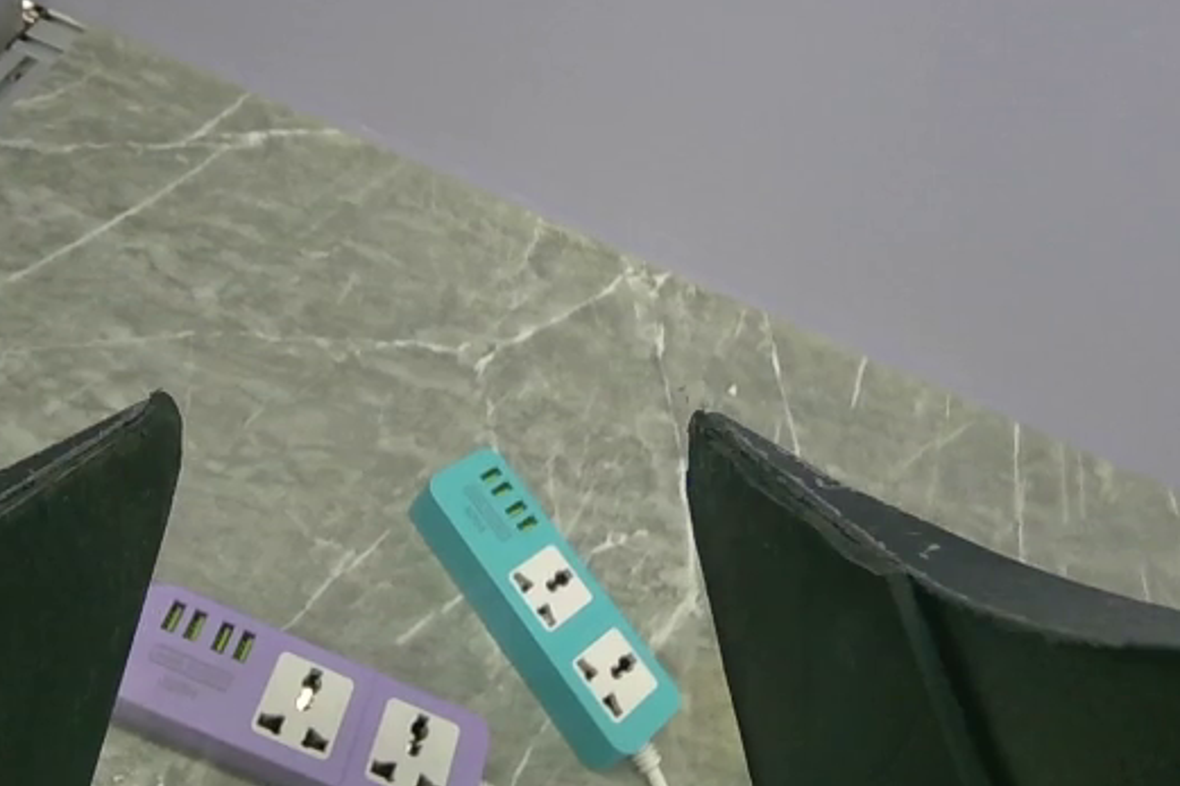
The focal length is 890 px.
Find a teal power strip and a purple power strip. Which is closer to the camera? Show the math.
Teal power strip: at (567, 637), depth: about 42.0 cm
Purple power strip: at (225, 687), depth: about 35.1 cm
Comparison: 35.1 < 42.0
Closer: purple power strip
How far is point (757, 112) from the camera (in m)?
0.571
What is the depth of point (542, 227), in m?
0.648
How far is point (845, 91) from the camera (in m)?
0.551
